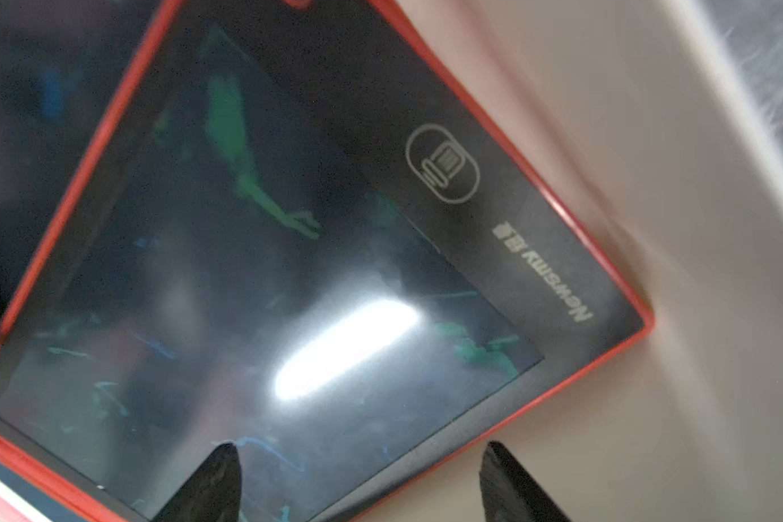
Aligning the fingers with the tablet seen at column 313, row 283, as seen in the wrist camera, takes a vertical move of 31 millimetres up.
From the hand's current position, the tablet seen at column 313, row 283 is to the left.
